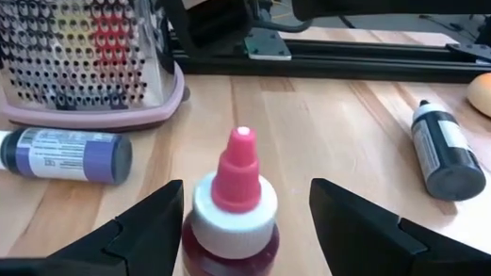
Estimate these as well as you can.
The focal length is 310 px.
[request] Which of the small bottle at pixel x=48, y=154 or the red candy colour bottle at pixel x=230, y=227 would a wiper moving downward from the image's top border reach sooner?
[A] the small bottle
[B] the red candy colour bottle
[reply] [A]
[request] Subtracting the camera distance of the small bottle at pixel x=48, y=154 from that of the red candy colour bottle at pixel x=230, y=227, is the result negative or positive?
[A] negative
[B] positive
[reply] [A]
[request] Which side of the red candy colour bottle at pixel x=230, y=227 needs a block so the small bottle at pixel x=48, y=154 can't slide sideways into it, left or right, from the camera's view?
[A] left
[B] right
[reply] [A]
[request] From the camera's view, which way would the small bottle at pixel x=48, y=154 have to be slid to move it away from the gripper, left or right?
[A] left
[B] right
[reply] [A]
